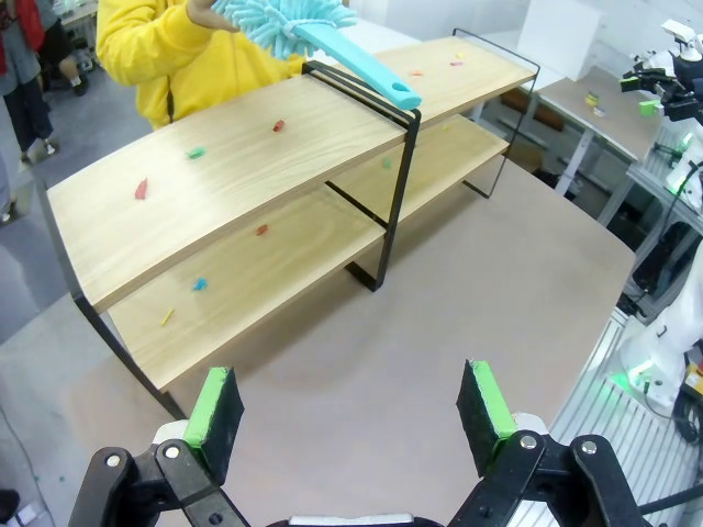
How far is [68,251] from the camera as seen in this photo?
0.296 m

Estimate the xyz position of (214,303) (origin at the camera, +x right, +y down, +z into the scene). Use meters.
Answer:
(-0.190, 0.028, 0.494)

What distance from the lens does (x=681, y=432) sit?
72.1 cm

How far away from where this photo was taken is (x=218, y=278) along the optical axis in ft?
1.699

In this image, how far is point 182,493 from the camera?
0.075 metres

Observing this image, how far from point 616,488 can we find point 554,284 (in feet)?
2.657

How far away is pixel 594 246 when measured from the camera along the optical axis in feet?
2.881

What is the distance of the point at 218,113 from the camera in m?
0.444

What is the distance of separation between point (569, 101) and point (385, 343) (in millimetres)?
1681

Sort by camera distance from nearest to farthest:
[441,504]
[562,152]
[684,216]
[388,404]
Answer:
[441,504] → [388,404] → [684,216] → [562,152]

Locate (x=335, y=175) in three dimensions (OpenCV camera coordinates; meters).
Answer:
(-0.026, -0.117, 0.422)

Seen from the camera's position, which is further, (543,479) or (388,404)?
(388,404)

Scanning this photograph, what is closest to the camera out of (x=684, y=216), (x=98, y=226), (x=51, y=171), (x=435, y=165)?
(x=98, y=226)

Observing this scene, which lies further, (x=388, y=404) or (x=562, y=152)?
(x=562, y=152)

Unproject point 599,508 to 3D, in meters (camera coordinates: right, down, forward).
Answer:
(0.053, 0.050, 0.066)

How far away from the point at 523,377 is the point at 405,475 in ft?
0.911

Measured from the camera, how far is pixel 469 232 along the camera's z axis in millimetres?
857

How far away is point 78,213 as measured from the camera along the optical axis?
1.058 feet

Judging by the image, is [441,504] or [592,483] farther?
[441,504]

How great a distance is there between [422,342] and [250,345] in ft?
0.968

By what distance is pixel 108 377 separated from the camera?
56.8cm

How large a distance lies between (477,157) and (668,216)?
1.440 m

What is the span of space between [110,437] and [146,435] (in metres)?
0.067
